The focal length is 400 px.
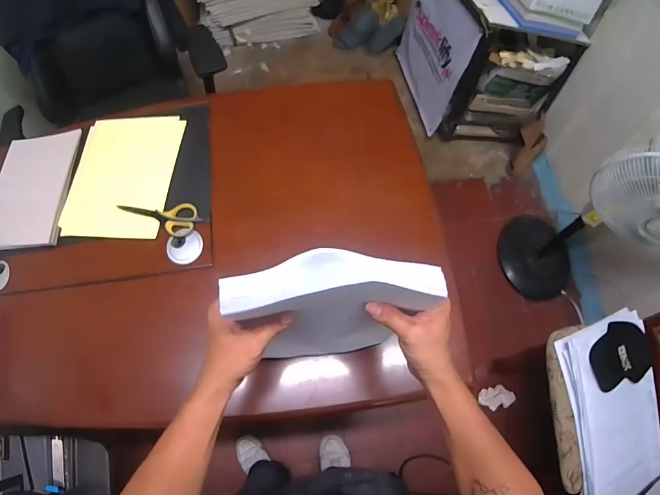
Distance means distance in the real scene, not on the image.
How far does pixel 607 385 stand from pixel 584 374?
0.380 feet

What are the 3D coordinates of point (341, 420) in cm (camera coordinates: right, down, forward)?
(6.0, 66.1, 143.5)

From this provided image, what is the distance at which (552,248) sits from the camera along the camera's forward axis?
1505 millimetres

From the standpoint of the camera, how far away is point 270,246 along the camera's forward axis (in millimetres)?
672

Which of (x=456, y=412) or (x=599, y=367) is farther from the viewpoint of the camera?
(x=599, y=367)

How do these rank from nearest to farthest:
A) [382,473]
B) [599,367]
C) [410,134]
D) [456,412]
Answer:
[456,412] < [382,473] < [410,134] < [599,367]

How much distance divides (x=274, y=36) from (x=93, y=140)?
1.482 m

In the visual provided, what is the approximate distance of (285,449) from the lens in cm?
122.1

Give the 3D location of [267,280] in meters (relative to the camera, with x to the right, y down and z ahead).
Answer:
(-0.057, 0.030, 0.358)

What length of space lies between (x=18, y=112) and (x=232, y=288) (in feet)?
3.585

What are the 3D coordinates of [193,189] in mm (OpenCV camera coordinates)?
(-255, -113, 714)

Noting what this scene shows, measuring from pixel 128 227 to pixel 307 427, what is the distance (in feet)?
3.479

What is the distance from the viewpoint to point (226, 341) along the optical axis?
40.0 centimetres

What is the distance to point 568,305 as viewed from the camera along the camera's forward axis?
1.451 metres

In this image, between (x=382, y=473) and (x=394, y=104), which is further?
(x=394, y=104)

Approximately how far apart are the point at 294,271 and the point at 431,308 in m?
0.161

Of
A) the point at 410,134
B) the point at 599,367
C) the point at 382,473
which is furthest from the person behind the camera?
the point at 599,367

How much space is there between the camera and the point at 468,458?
1.175ft

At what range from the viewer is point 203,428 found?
37.0 cm

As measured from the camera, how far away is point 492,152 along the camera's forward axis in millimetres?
1692

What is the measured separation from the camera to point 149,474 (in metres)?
0.321

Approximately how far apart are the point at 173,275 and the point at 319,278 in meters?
0.391
